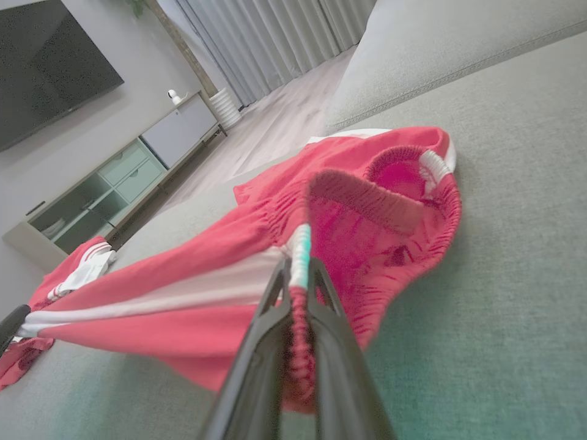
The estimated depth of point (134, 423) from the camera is 21.4 cm.
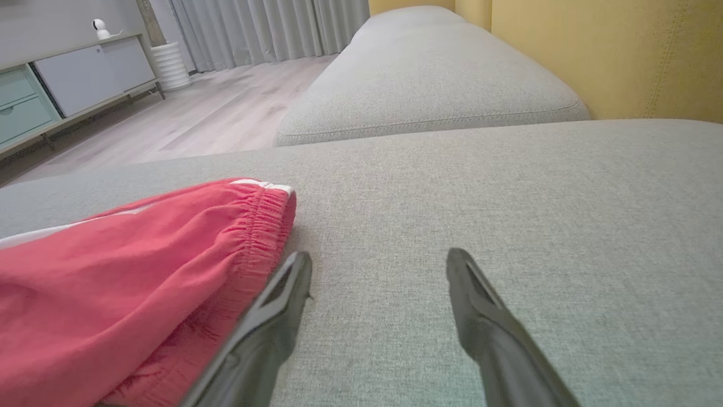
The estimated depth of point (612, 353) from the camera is 13.6 cm.
